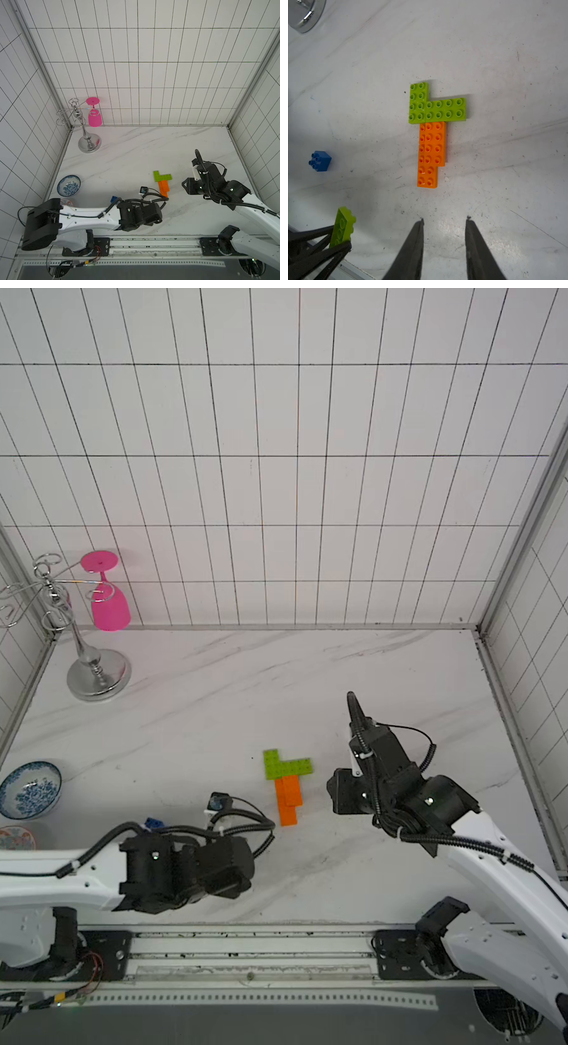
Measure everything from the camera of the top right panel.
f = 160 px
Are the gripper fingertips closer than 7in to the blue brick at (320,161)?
no
